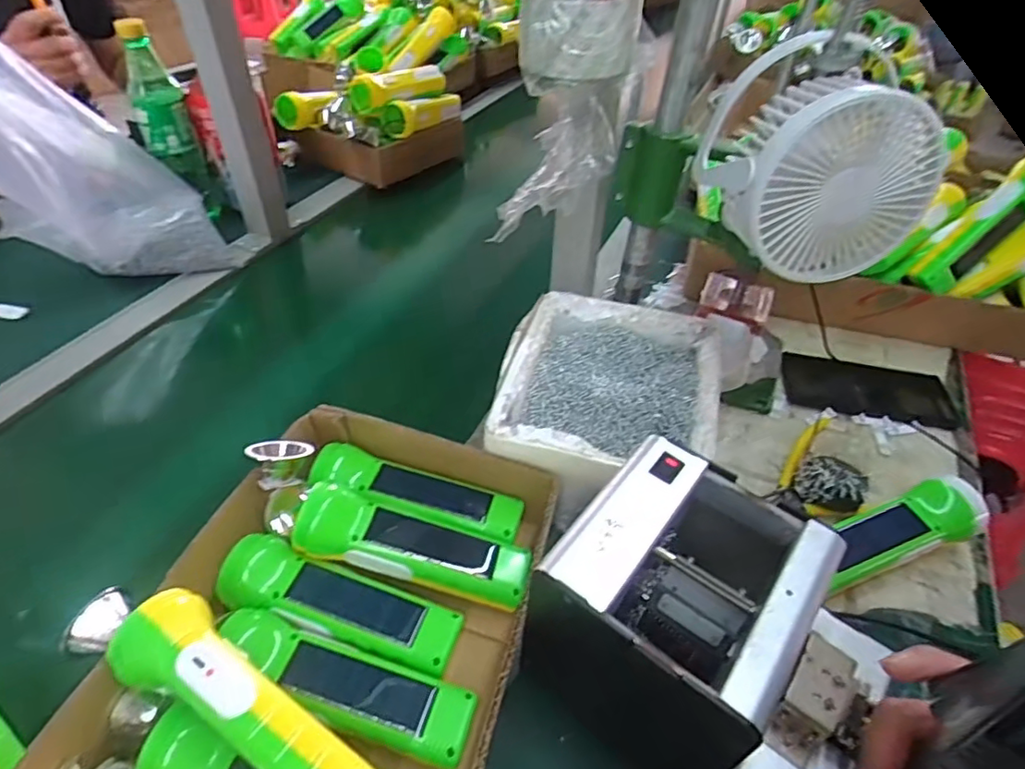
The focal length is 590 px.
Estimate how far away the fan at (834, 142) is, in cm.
41.4
